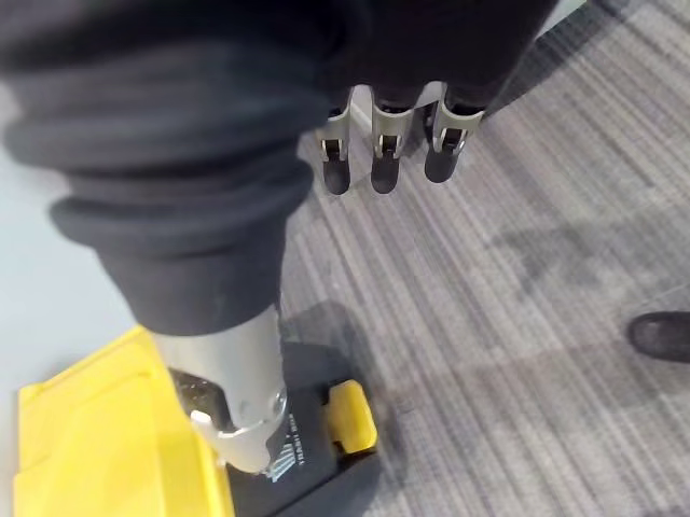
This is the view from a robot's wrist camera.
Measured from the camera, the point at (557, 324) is 517 mm away.
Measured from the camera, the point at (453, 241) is 624 mm away.
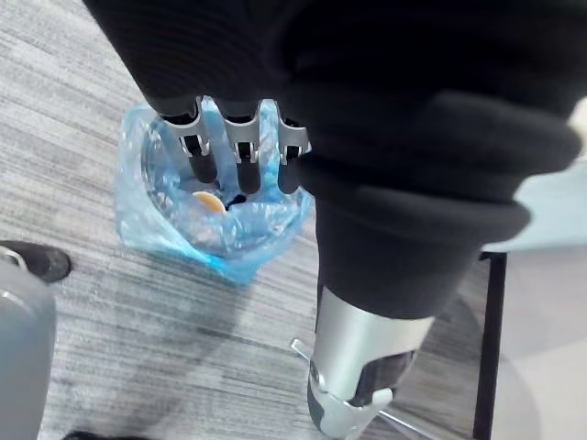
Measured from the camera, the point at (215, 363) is 535 mm away.
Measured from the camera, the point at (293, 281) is 633 mm away.
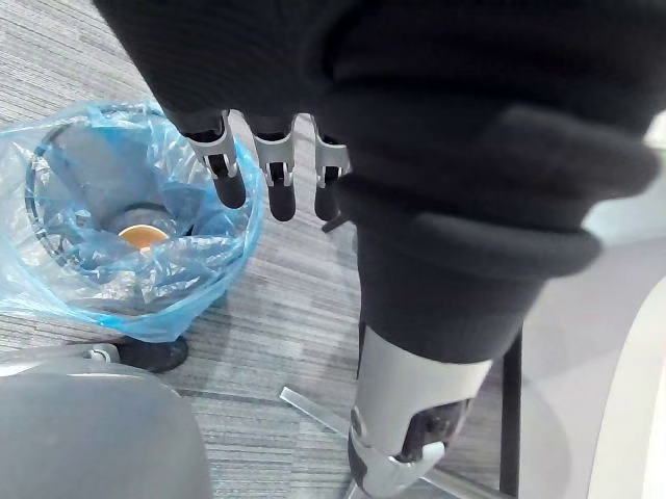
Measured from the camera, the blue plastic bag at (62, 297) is 245 mm away.
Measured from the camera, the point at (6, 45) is 466 mm away.
